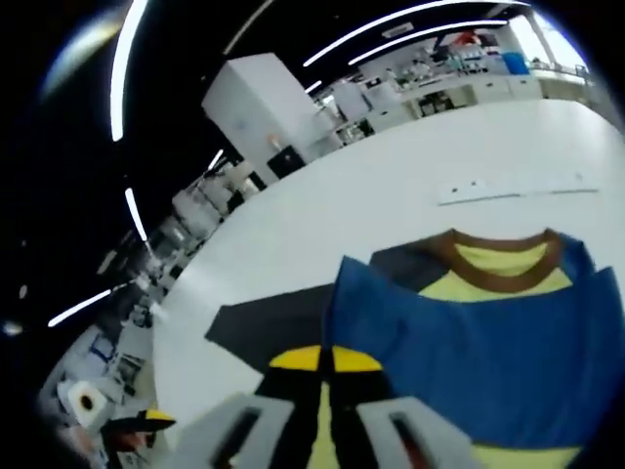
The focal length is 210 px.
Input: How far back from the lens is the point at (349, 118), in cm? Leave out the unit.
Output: 191.2
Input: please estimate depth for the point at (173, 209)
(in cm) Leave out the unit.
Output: 448.6
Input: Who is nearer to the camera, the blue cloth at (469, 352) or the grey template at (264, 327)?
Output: blue cloth
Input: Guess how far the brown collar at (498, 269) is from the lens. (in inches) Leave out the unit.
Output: 5.3
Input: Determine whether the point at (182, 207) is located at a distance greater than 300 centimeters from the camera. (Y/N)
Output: Y.
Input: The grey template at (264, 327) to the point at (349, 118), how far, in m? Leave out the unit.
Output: 2.308
